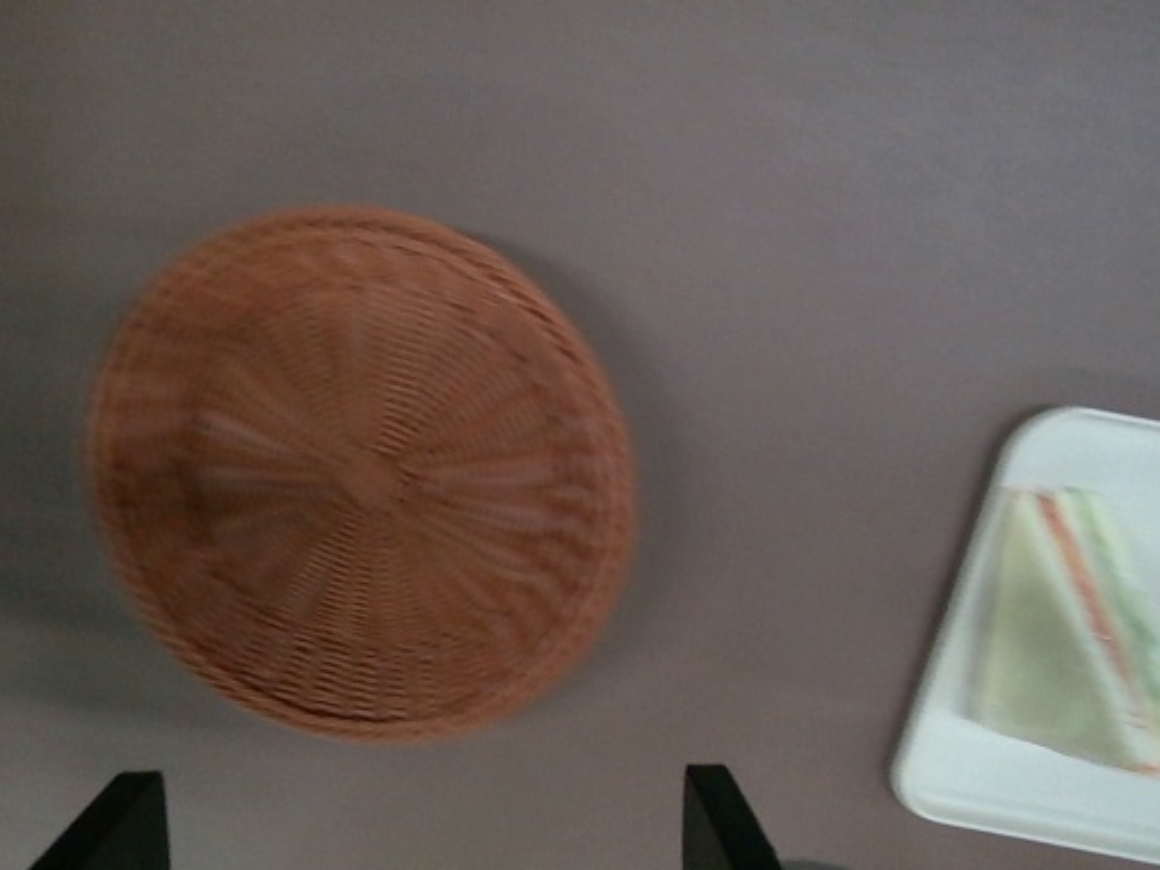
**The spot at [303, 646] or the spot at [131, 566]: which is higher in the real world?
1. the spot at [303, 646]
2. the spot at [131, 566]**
2.

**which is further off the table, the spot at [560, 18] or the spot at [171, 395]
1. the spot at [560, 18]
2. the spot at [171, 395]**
2.

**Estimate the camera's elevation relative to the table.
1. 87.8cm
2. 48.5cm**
2.

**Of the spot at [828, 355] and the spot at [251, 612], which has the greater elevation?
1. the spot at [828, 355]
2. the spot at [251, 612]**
2.

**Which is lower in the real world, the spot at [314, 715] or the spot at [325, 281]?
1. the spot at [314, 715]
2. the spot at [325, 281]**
2.

